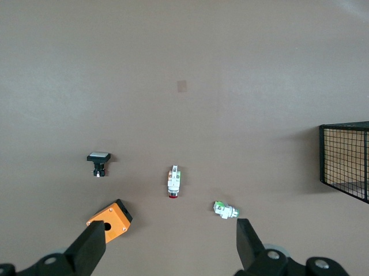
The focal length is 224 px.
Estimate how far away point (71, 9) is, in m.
0.55
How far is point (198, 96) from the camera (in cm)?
57.8
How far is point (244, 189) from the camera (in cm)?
60.5
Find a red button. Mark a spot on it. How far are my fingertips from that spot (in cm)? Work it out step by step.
Where the fingertips would meet: pixel (172, 224), depth ~ 16.4 cm
Red button: pixel (173, 182), depth ~ 56.4 cm
Ahead = object depth - fingertip depth = 56.4 - 16.4 = 40.0 cm
Right of the fingertips ~ -2.1 cm
Down from the fingertips ~ 4.4 cm
Total distance = sqrt(ahead**2 + right**2 + down**2) = sqrt(40.0**2 + (-2.1)**2 + 4.4**2) = 40.3 cm
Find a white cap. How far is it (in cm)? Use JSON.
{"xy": [98, 161], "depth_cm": 55.9}
